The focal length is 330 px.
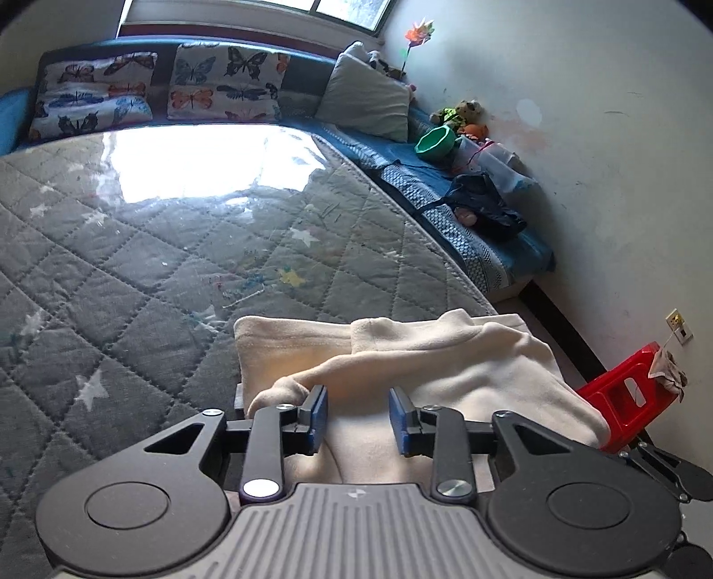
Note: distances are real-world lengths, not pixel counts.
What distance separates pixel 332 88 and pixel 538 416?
6.738 feet

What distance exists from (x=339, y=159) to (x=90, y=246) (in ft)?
1.212

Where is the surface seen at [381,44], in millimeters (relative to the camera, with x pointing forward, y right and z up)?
(2268, 200, 2434)

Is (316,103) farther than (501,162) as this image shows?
Yes

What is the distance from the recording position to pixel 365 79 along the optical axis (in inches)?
66.41

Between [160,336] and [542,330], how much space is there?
1975 millimetres

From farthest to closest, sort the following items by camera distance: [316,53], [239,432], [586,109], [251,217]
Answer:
[316,53]
[586,109]
[251,217]
[239,432]

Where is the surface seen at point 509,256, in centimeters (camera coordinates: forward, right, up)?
(130.9, 64.2, 24.6)

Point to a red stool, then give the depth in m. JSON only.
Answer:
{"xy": [628, 397], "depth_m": 1.100}

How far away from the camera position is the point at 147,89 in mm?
1077

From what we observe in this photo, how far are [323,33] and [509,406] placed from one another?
2.930 m

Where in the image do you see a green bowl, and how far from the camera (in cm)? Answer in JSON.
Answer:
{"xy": [435, 143], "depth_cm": 180.3}

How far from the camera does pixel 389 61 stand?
2258mm

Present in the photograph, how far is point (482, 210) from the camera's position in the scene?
4.347 feet

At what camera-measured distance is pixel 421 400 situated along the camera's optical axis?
0.636 ft

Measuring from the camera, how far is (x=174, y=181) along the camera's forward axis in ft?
0.938

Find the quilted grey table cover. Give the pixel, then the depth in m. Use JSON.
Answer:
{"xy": [134, 267], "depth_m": 0.200}

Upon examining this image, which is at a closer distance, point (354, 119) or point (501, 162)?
point (501, 162)

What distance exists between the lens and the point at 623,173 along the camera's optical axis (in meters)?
1.214

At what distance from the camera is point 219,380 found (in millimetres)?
175
